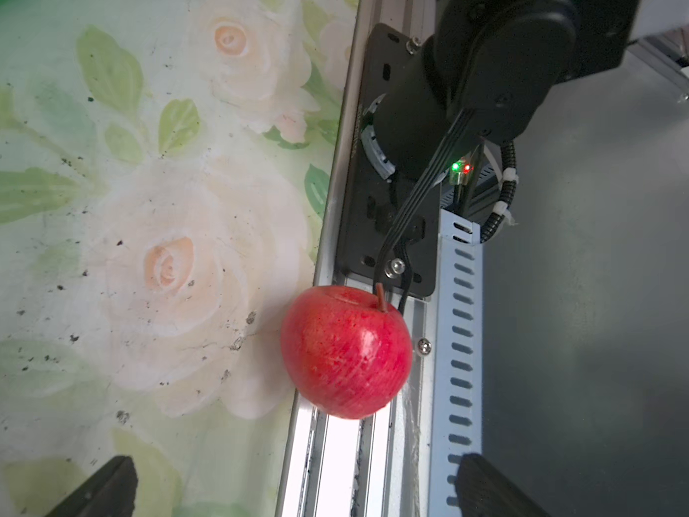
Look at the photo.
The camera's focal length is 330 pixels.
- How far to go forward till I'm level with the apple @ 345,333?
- ~0.062 metres
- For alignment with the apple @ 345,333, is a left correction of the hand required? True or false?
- False
